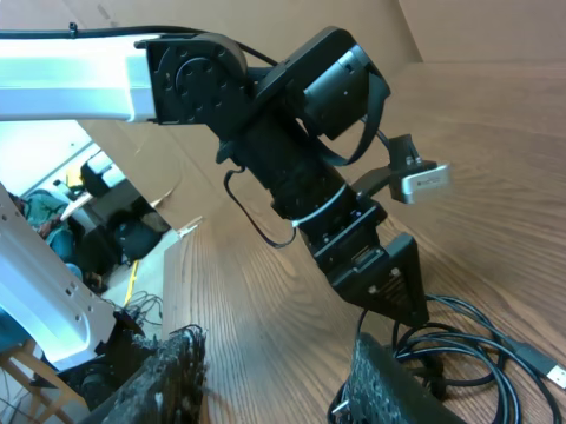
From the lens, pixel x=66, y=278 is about 0.38 meters away.
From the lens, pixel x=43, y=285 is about 0.36 meters away.
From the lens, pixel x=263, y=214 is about 0.79 meters away.
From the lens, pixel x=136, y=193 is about 3.47 meters away.
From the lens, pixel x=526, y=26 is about 0.62 meters away.
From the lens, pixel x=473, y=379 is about 0.32 meters away.
